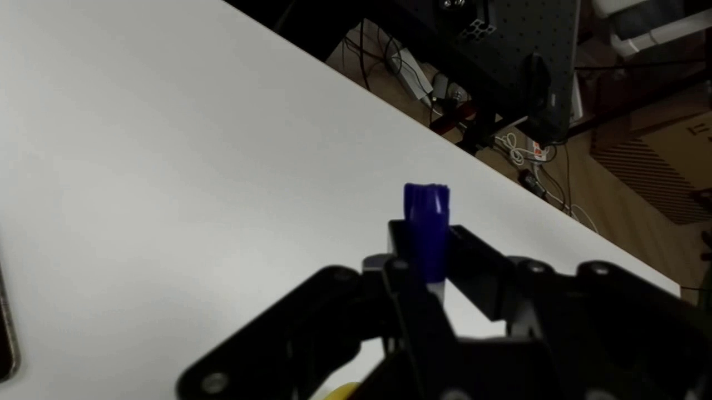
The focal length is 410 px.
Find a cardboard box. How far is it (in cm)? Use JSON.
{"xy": [656, 154], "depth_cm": 189.1}
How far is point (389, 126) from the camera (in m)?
0.459
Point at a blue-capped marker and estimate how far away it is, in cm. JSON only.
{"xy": [426, 198], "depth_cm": 15.8}
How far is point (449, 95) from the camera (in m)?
1.552
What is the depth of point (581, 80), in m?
2.094
